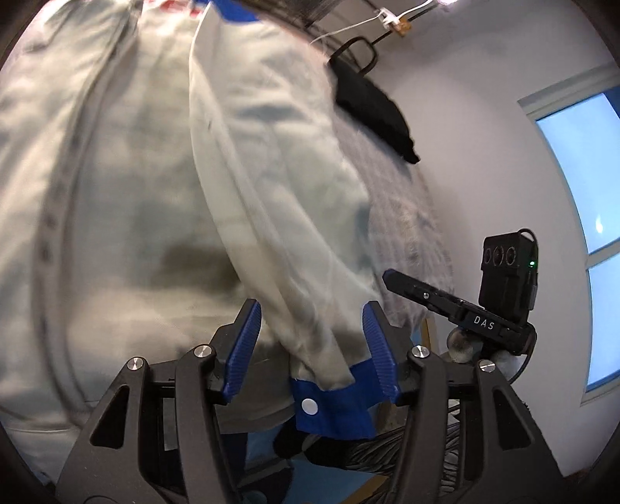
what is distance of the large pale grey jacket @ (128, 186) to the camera About 12.8 cm from the camera.
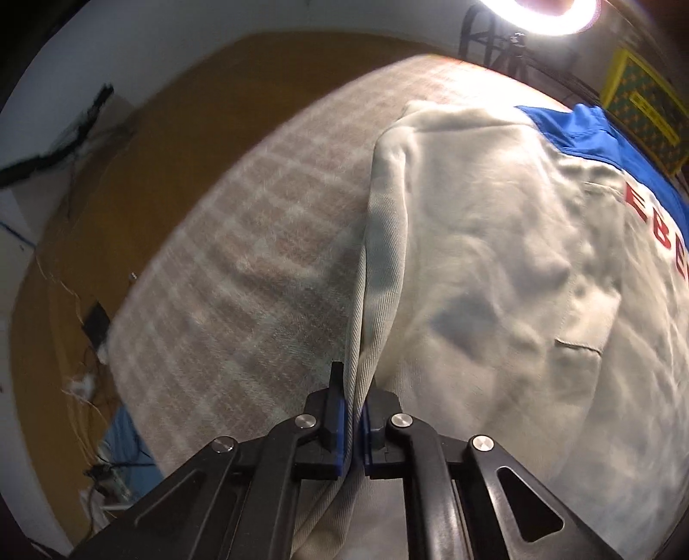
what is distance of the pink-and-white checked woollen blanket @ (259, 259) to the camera About 18.0 cm from the camera.
